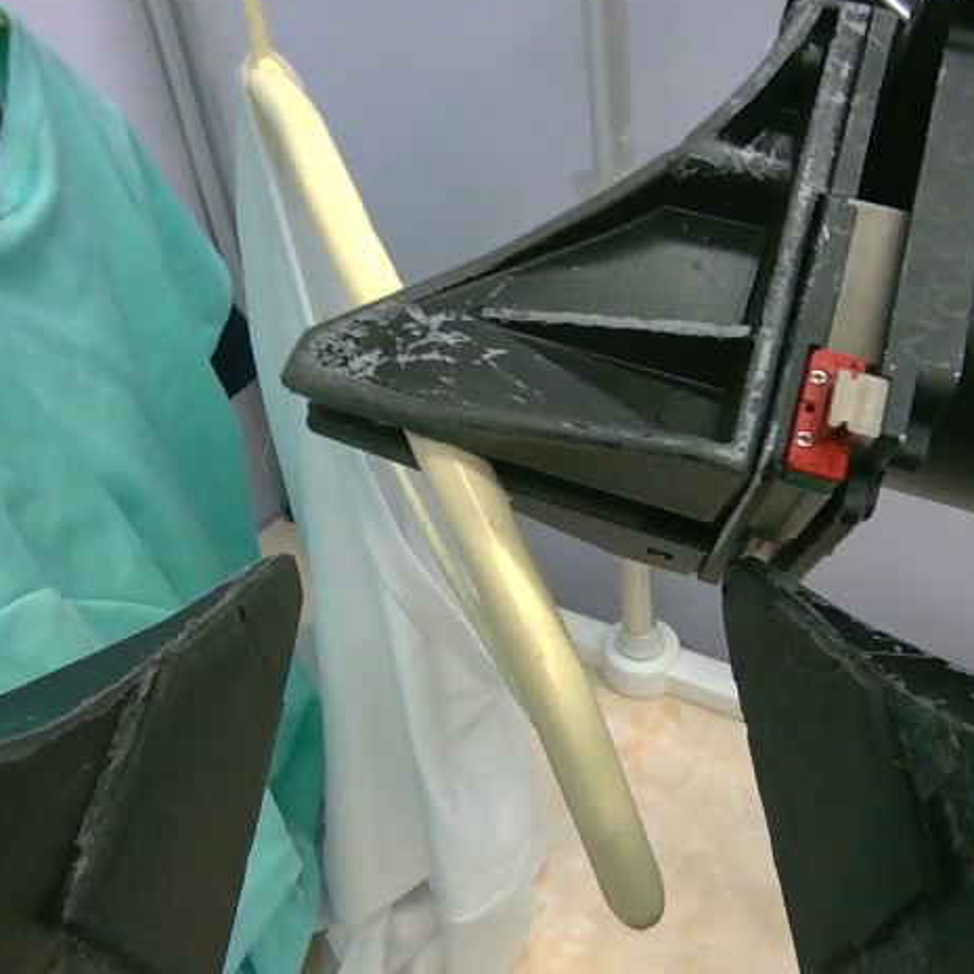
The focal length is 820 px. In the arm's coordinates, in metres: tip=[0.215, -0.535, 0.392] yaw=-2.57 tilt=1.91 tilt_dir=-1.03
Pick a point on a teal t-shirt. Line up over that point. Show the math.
Teal t-shirt: pixel (38, 493)
Spot straight below the gripper: (512, 578)
Offset right in the image ≈ -0.150 m
Offset up in the image ≈ 0.090 m
Image right, in the arm's axes = (cos(yaw), sin(yaw)) = (cos(-2.57), sin(-2.57)) = (-0.841, -0.541)
Image up, in the arm's axes = (-sin(yaw), cos(yaw)) = (0.541, -0.841)
Move = offset right * image right + offset up * image up = -0.150 * (-0.841, -0.541) + 0.090 * (0.541, -0.841) = (0.175, 0.005) m
New position = tip + move = (0.215, -0.535) + (0.175, 0.005) = (0.390, -0.530) m
Distance to move = sqrt(0.175^2 + 0.005^2) = 0.175 m
Lined up before the move (within 0.02 m)? 0.175 >= 0.02, so no
